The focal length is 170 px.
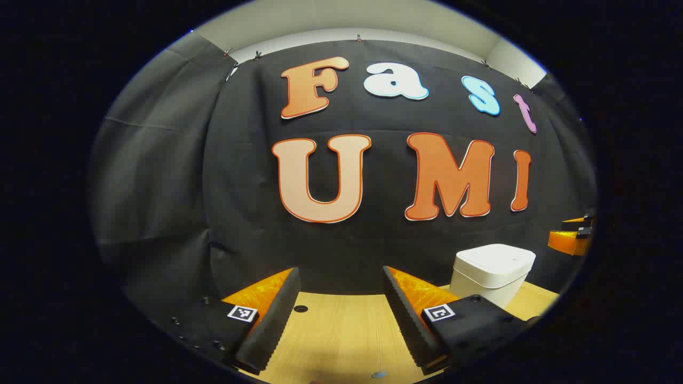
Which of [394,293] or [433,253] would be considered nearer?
[394,293]

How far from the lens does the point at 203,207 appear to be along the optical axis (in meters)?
0.466

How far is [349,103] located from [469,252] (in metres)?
0.663

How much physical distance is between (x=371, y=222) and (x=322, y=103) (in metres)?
0.497

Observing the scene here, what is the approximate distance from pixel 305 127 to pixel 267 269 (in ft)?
2.008

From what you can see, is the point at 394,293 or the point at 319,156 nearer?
the point at 394,293

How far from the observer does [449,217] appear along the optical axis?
48.4cm

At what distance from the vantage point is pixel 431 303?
73 millimetres

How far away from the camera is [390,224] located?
1.739 ft

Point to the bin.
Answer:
(492, 272)

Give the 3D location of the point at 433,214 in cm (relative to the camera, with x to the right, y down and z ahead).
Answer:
(29.8, 6.9, 49.5)

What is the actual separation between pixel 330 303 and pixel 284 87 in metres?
1.016

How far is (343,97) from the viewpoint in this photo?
0.513m

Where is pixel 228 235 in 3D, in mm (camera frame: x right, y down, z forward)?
(-404, 164, 503)

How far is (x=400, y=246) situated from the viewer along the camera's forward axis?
1.755 feet

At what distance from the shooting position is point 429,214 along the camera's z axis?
1.630 ft

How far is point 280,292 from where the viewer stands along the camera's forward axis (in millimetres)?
96
